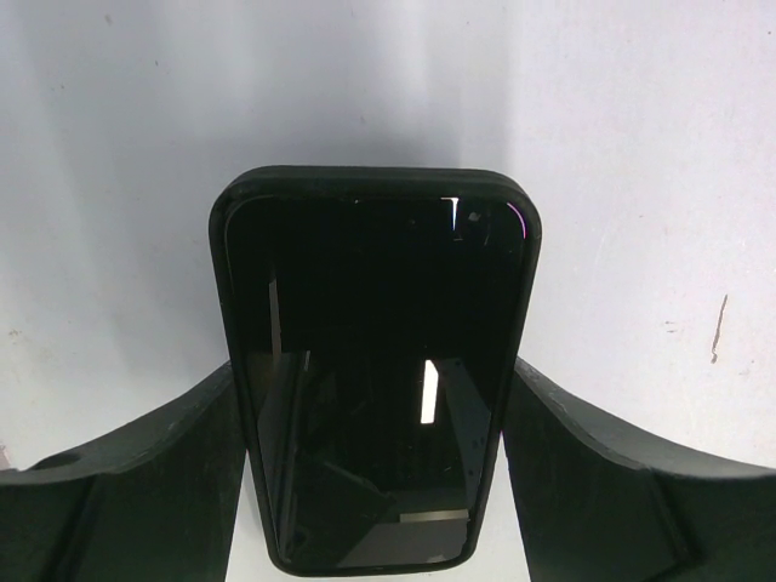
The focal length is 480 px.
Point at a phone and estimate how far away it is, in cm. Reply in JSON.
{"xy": [376, 284], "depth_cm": 10.6}
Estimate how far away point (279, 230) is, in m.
0.099
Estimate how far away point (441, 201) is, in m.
0.099
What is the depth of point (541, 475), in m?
0.094
